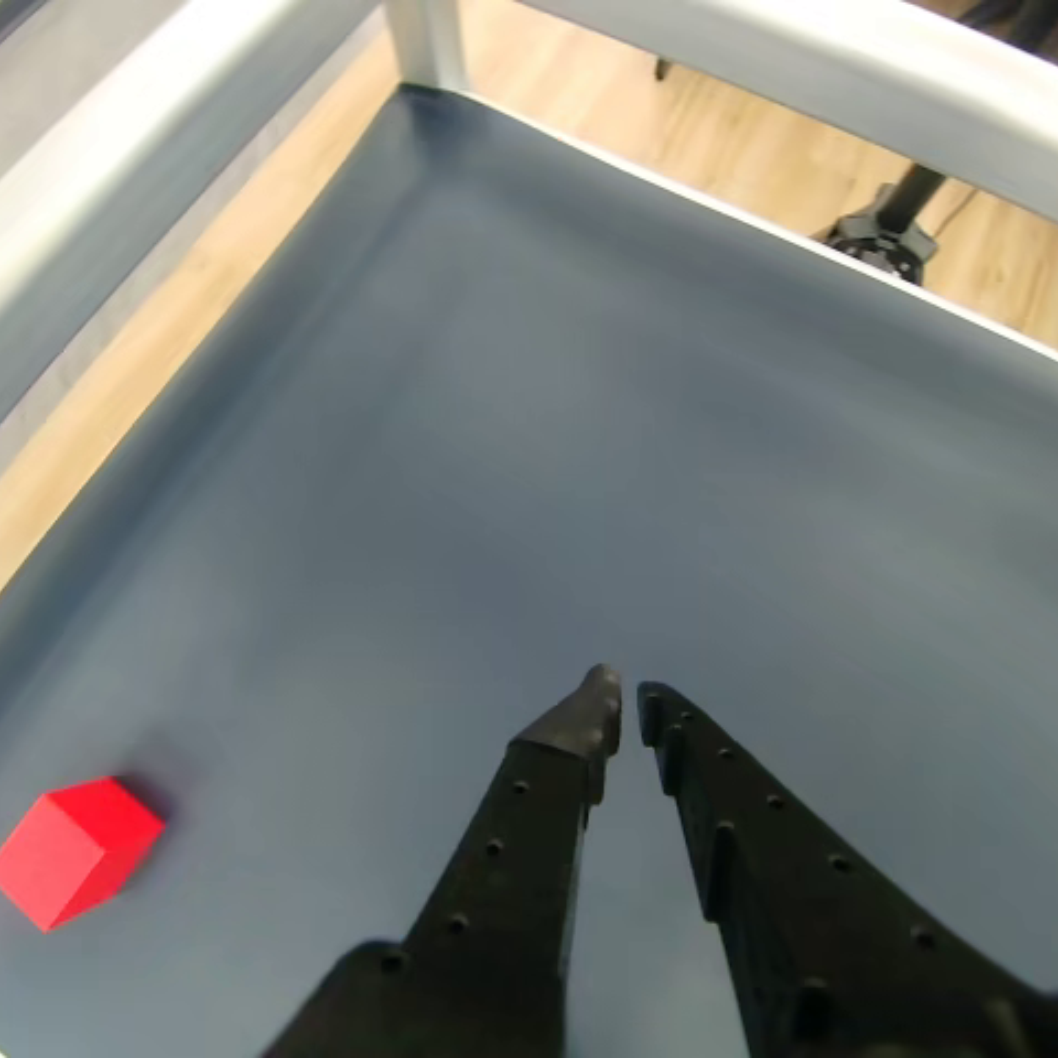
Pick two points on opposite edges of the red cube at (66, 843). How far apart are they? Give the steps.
Physical size: about 4.2 cm
Opposite edges: (29, 812), (120, 889)
Size in the image = sqrt((120 - 29)^2 + (889 - 812)^2) = 119 px
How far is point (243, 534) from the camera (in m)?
0.227
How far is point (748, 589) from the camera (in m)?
0.226
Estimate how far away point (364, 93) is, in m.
1.245
